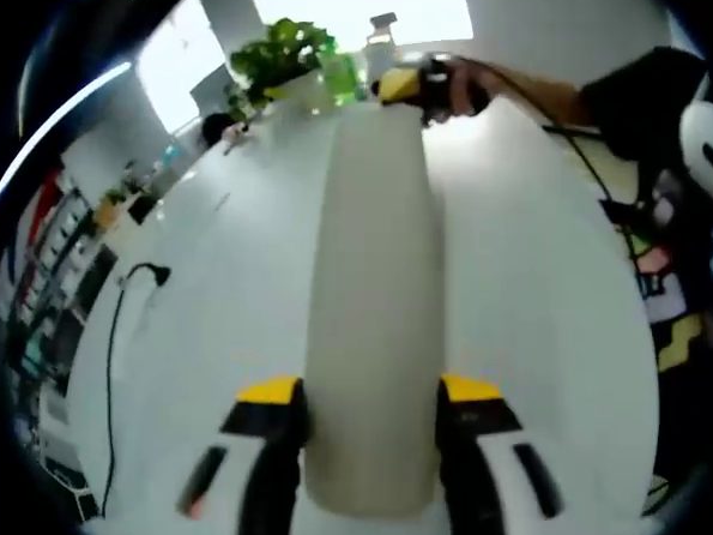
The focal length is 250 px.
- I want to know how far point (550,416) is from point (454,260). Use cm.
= 13.6
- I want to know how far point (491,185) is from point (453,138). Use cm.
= 13.2
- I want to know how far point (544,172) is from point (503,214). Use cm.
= 10.6
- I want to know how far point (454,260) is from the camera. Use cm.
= 18.5
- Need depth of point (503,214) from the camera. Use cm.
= 19.7
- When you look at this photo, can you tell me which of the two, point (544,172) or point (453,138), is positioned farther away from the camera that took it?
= point (453,138)
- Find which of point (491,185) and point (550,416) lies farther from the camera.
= point (491,185)
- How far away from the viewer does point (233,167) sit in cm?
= 54.5
